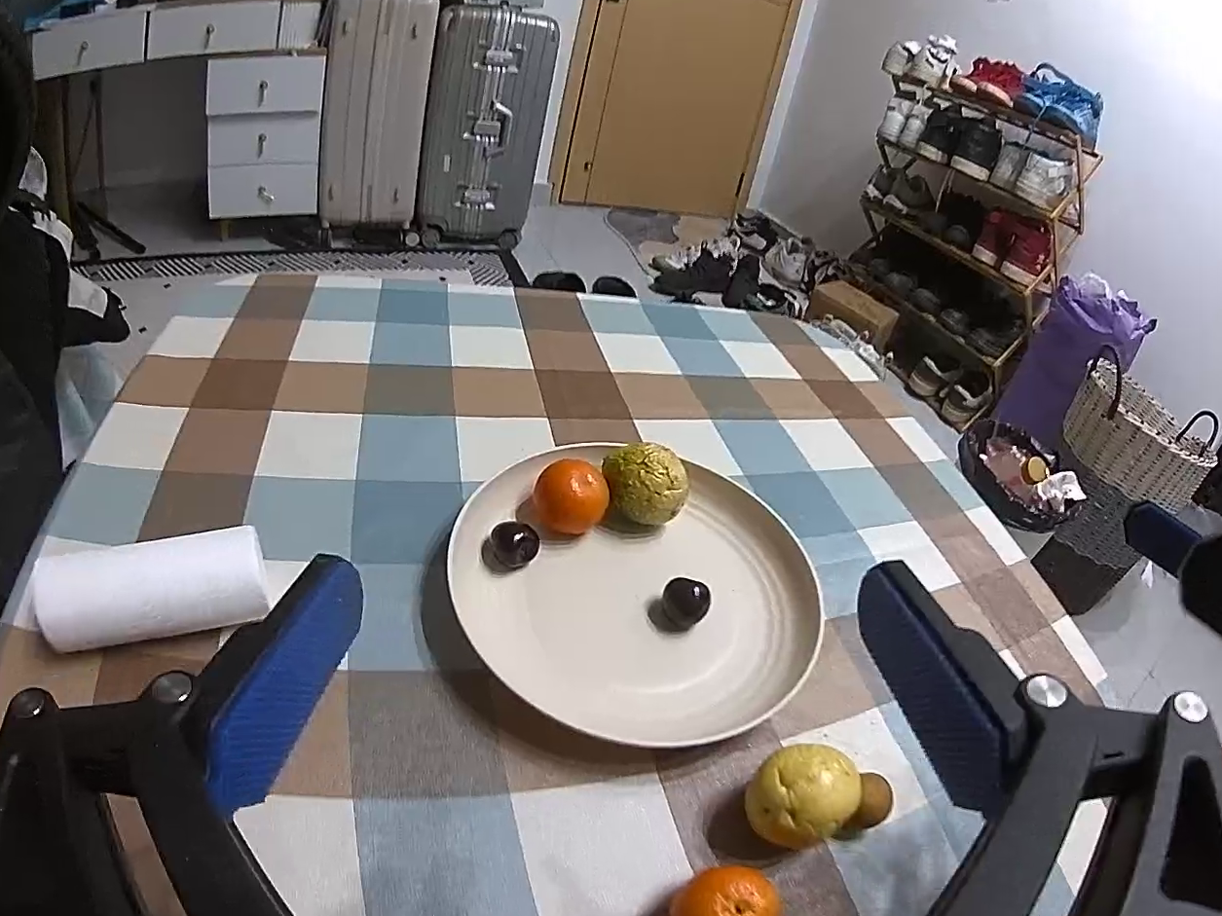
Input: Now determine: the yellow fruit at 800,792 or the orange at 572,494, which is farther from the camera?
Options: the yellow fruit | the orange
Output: the orange
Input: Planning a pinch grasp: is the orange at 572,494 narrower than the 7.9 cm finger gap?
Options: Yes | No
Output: Yes
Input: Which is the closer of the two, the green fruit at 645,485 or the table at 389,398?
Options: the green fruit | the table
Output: the green fruit
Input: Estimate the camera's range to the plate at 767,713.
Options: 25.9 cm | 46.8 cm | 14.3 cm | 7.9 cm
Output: 25.9 cm
